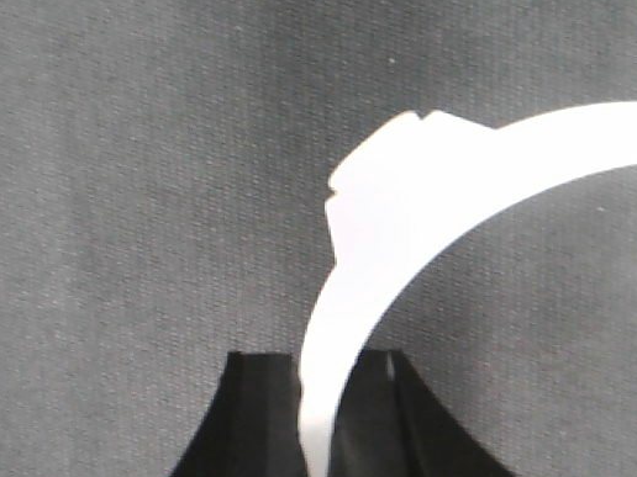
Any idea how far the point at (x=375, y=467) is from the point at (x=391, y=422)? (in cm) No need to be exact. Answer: 1 cm
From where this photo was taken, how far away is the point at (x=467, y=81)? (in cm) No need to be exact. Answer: 18 cm
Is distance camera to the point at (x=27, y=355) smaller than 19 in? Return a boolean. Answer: true
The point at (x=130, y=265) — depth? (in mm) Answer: 193 mm
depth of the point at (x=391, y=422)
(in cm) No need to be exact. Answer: 9 cm
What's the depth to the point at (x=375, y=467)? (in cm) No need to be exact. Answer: 9 cm
